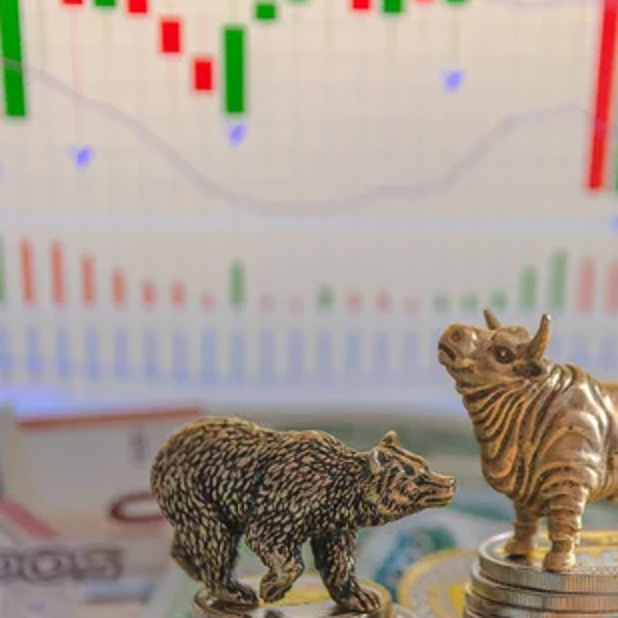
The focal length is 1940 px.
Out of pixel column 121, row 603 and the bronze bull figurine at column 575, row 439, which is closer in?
the bronze bull figurine at column 575, row 439

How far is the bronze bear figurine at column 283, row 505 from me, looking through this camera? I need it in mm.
198 mm

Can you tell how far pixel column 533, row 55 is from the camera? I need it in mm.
244 mm

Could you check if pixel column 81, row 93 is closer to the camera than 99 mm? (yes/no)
no

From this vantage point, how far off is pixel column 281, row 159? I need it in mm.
247 mm

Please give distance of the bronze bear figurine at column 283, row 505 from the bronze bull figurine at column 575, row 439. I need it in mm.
30 mm

